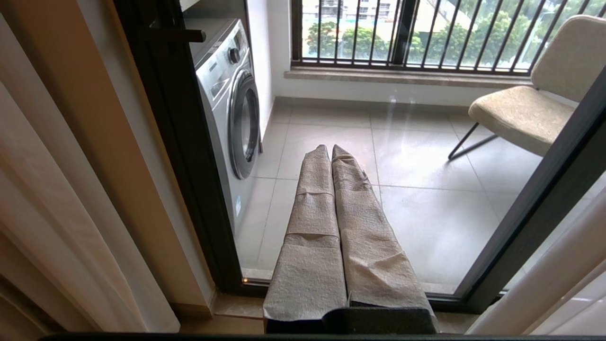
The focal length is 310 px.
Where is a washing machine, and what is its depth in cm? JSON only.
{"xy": [219, 55], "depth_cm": 104.8}
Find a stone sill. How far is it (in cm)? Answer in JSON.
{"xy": [301, 72], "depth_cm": 209.1}
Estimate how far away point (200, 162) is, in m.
0.78
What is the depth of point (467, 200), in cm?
163.0
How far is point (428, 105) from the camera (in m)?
2.17
